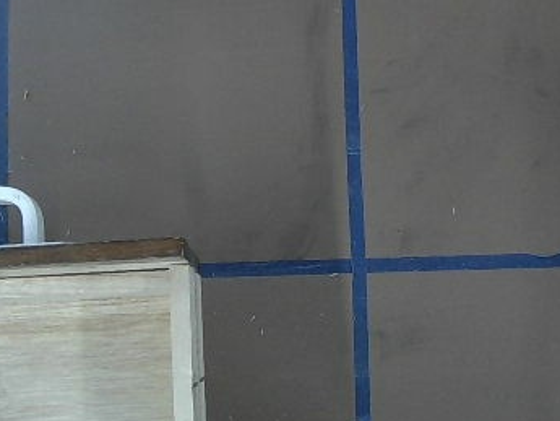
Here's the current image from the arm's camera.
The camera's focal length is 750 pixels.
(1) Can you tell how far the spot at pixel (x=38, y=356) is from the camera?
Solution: about 0.388m
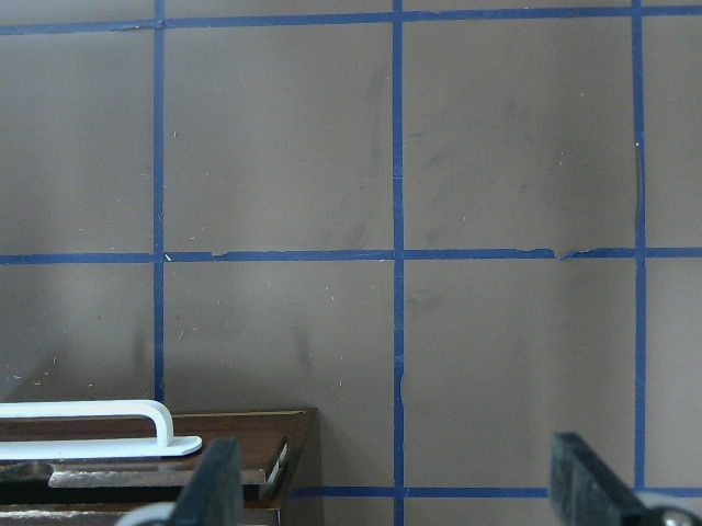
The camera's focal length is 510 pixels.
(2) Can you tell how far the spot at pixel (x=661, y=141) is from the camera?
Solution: about 0.501m
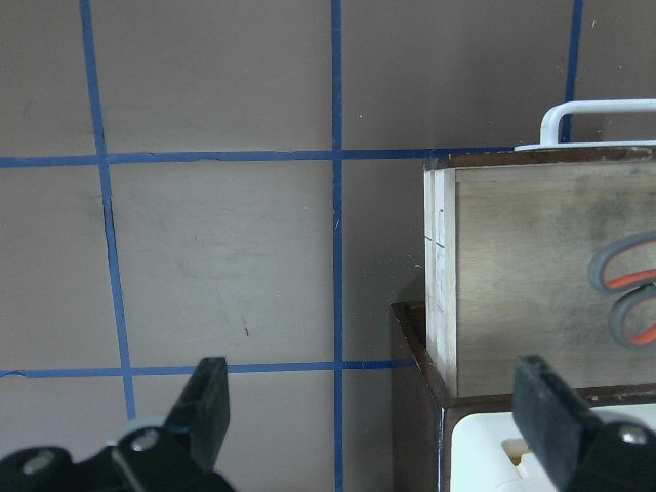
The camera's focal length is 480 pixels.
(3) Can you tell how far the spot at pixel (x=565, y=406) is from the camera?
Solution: about 0.110m
